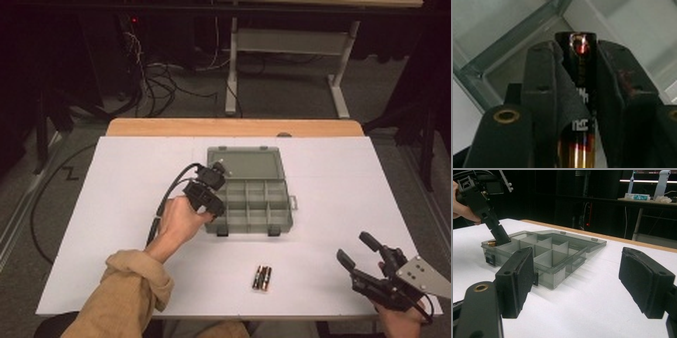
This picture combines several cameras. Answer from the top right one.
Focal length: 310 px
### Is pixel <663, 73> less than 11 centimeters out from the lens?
no

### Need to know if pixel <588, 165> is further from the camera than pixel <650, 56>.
no

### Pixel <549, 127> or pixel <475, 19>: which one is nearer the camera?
I'd say pixel <549, 127>.

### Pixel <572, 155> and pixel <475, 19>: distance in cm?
About 7.9 centimeters.

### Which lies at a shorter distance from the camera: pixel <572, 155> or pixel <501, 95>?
pixel <572, 155>

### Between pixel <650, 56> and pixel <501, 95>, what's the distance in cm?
Estimated: 7.2 centimeters.

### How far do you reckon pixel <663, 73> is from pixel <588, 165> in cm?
I get 7.6 centimeters.

